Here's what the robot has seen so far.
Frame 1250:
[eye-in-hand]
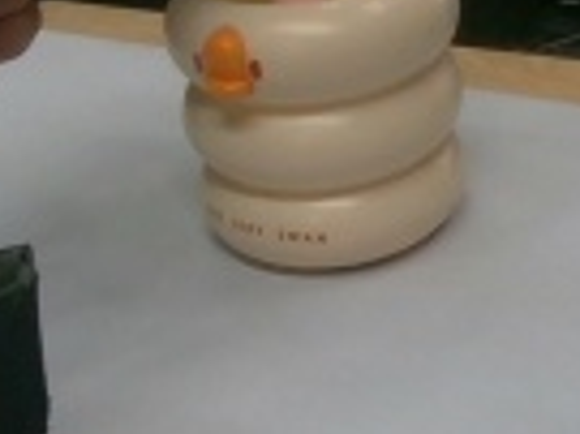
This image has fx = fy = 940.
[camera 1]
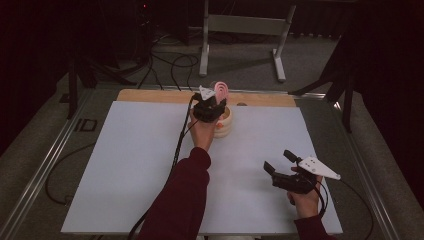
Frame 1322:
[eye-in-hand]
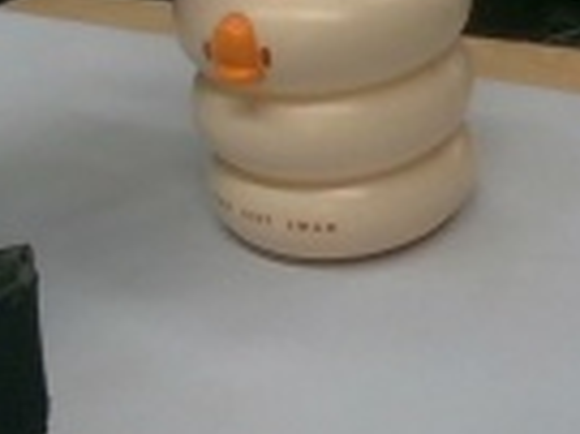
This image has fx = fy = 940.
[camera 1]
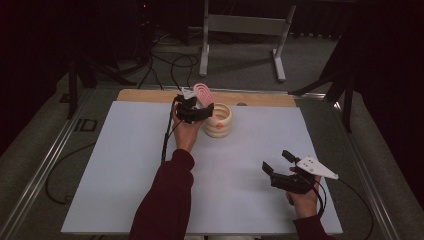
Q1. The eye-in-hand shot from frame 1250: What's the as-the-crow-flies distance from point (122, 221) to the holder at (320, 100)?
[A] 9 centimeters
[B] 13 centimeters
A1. [B]

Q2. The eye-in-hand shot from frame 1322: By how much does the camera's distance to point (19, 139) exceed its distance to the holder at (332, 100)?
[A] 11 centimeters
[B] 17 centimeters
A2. [B]

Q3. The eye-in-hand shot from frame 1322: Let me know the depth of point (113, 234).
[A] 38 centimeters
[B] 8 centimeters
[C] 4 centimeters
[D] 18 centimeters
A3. [A]

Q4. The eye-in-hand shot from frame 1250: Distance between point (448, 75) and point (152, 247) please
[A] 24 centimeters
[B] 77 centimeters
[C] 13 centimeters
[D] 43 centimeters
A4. [C]

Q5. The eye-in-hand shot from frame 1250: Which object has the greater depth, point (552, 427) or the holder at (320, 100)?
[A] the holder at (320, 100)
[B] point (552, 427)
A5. [A]

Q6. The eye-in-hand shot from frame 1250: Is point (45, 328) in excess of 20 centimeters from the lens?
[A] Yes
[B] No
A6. [A]

